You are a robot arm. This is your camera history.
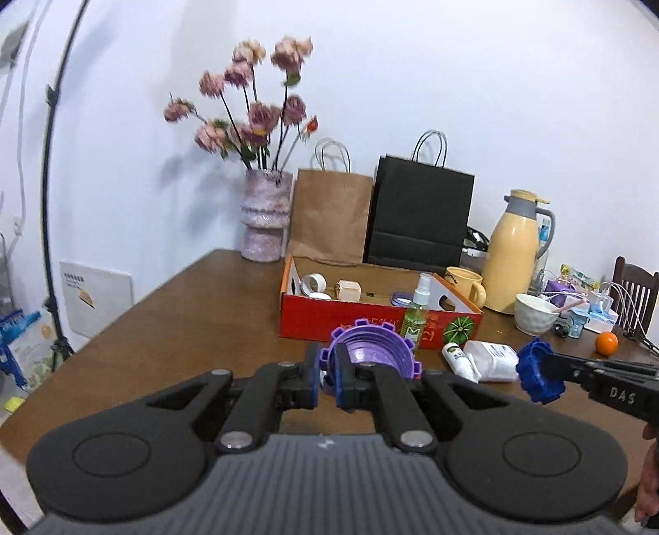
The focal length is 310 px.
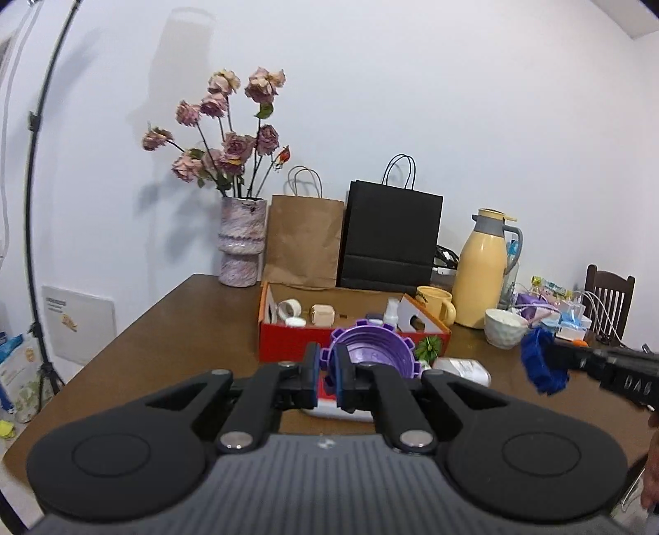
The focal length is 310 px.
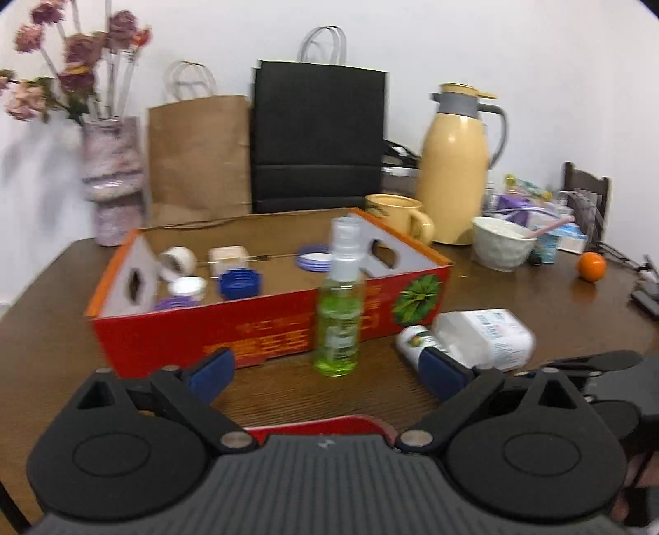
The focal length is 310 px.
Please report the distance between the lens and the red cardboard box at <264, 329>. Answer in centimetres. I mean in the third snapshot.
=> 23.5
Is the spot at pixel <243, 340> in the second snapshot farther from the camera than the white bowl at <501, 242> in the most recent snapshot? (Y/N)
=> Y.
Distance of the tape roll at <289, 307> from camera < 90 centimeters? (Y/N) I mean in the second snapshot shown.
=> Y.
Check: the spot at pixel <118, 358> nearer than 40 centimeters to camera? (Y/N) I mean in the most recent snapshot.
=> Y.
